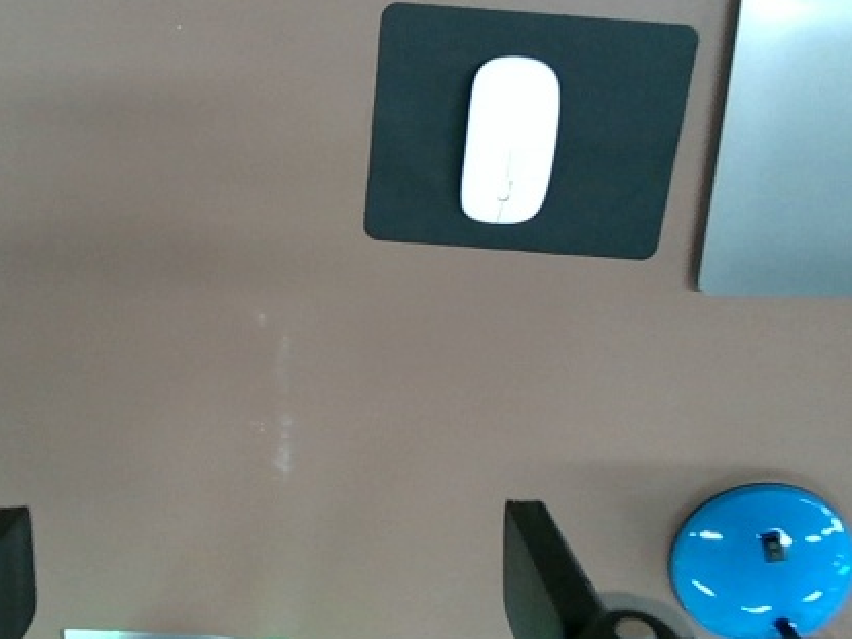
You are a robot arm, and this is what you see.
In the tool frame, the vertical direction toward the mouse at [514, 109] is up.
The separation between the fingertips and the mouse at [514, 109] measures 40.6 cm.
